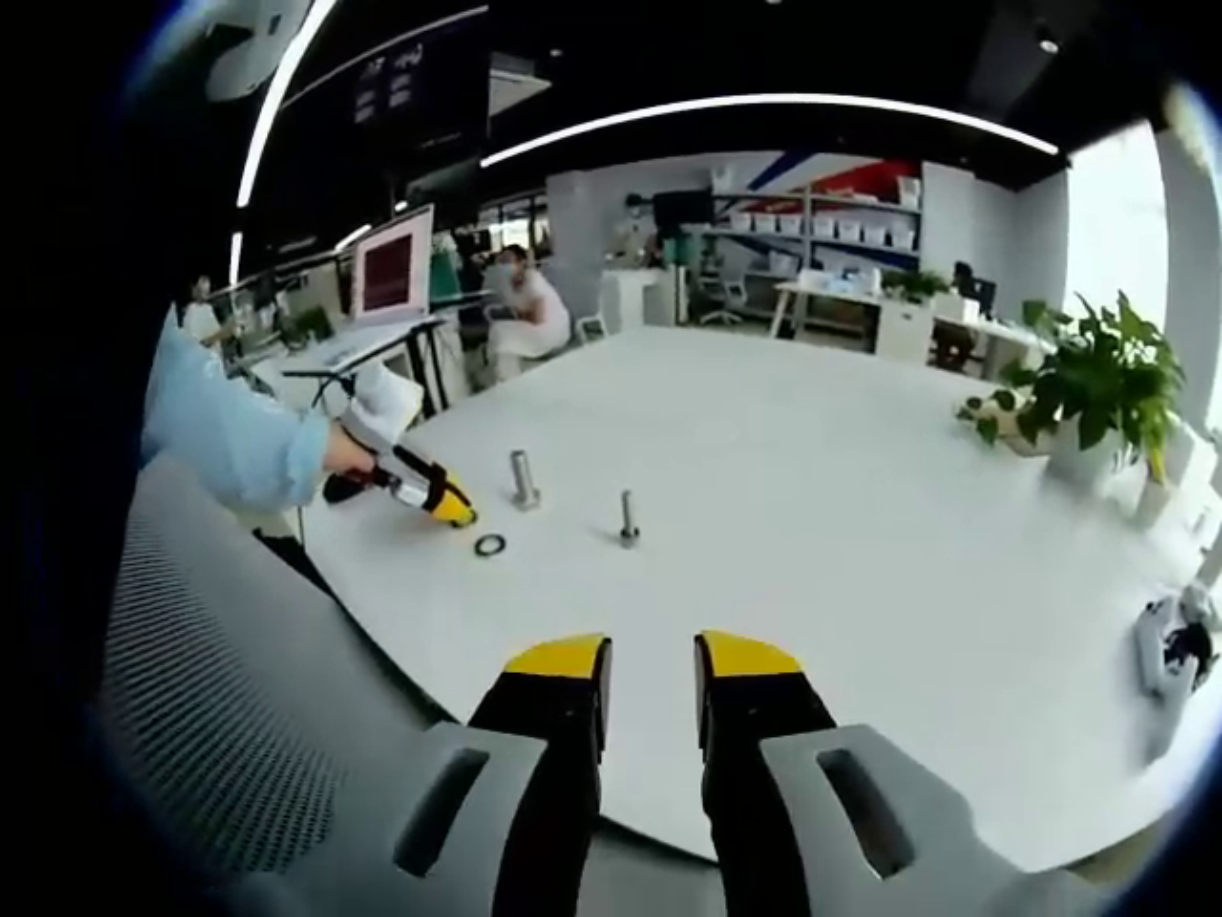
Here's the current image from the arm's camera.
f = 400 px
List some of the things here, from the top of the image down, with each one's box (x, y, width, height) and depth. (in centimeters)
computer monitor: [653, 189, 61, 50]; 360.9 cm
computer monitor: [351, 204, 82, 121]; 70.9 cm
green potted plant: [882, 269, 69, 35]; 248.9 cm
office chair: [699, 279, 48, 46]; 477.4 cm
white desk: [275, 315, 174, 101]; 58.3 cm
white desk: [306, 329, 916, 540]; 47.9 cm
metal bolt: [510, 449, 30, 63]; 45.1 cm
metal bolt: [619, 491, 21, 57]; 39.2 cm
black rubber ring: [474, 533, 32, 25]; 39.9 cm

